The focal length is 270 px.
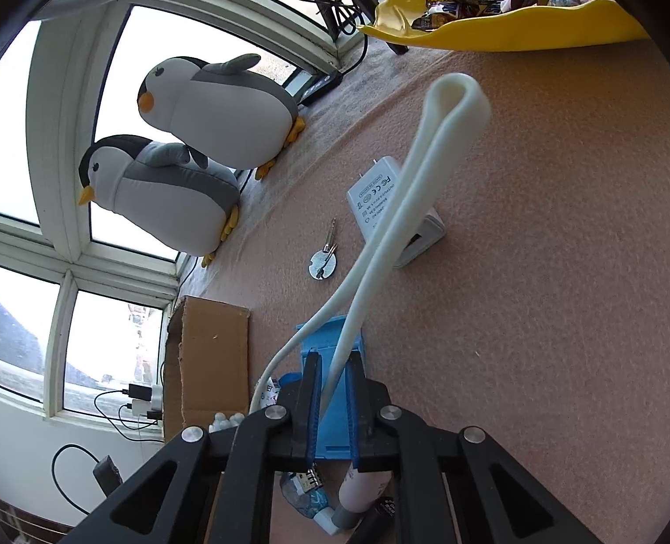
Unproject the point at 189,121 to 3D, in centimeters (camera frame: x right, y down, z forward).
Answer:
(-16.7, -17.7, 24.6)

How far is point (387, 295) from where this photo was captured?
13.5cm

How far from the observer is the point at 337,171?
0.200 metres

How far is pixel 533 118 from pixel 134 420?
33.68 inches

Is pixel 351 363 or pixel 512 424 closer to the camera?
pixel 512 424

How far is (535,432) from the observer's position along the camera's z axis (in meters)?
0.064

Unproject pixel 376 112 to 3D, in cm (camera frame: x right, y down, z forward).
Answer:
(3.2, -12.5, 18.3)

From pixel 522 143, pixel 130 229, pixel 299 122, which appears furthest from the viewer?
pixel 130 229

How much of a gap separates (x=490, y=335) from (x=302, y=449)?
79 millimetres

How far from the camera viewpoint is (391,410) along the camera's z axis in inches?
3.04

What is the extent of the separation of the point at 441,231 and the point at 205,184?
34.0 cm

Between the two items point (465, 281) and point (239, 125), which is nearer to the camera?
point (465, 281)

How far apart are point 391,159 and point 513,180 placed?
0.062m

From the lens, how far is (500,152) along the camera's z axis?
0.335 feet

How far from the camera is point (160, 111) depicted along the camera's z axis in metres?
0.223

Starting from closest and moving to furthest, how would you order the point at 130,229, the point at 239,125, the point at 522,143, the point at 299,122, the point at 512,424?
the point at 512,424 < the point at 522,143 < the point at 239,125 < the point at 299,122 < the point at 130,229

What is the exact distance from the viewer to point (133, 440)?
434 mm

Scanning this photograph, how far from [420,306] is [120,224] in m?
0.717

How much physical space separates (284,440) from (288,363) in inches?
4.78

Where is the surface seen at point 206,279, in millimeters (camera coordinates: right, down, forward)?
(-226, 10, 441)

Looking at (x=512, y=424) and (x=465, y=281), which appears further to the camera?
(x=465, y=281)

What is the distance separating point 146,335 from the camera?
2.126 ft

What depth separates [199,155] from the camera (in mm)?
319
